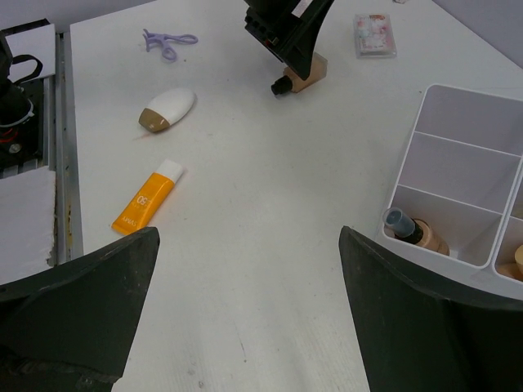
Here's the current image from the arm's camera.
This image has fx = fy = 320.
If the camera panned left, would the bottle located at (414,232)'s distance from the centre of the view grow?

Yes

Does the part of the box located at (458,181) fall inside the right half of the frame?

Yes

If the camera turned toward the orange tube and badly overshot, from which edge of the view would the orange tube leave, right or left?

Right

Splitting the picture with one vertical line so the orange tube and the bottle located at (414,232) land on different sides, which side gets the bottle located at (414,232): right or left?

Right

